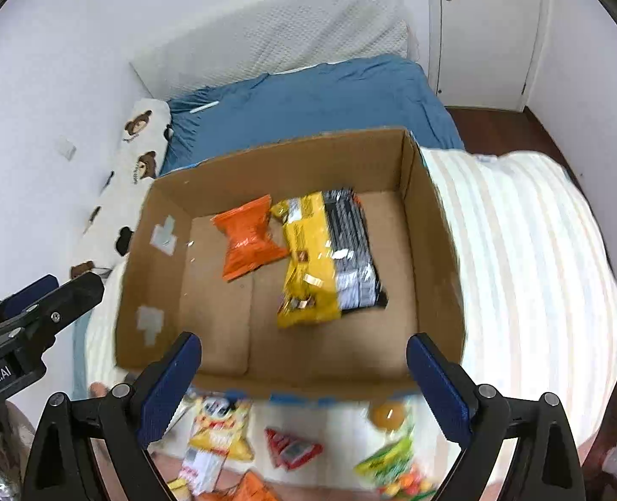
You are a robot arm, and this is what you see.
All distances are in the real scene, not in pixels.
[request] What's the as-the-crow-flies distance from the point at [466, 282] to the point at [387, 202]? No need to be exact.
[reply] 146 mm
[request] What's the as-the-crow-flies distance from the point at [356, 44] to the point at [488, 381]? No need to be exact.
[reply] 1546 mm
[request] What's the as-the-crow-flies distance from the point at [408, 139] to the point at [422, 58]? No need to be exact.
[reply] 1562 mm
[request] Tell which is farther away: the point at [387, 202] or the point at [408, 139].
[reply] the point at [387, 202]
